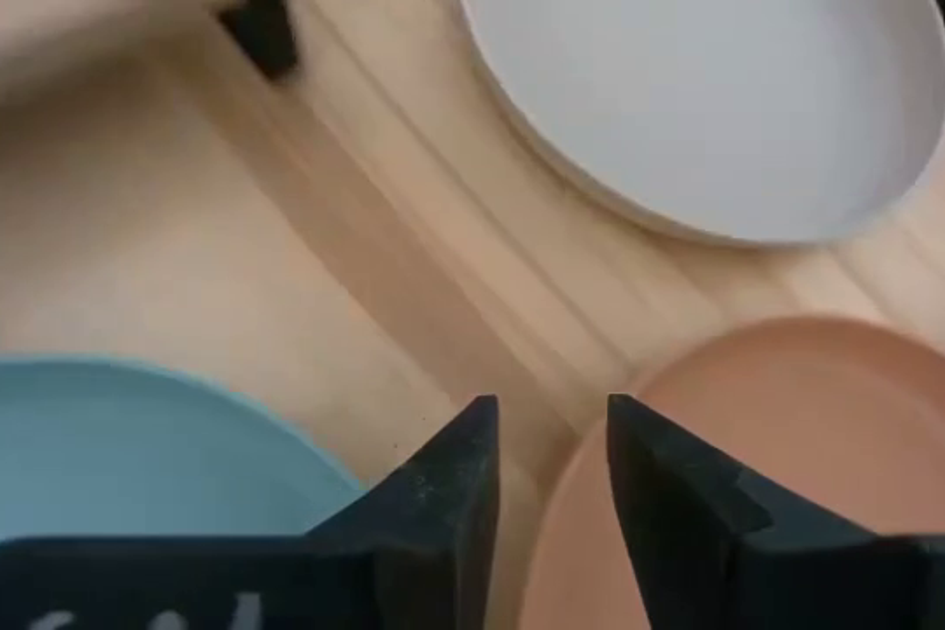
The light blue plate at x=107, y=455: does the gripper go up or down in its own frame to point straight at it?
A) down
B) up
A
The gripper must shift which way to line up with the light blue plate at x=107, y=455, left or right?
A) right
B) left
B
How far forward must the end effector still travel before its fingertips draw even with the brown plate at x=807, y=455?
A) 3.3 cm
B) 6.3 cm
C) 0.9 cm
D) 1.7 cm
B
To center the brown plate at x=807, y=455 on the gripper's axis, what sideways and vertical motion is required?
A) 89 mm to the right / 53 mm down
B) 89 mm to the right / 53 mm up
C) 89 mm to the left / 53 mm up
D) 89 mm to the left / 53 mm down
A
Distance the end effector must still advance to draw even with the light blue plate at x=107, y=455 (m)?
0.024 m.
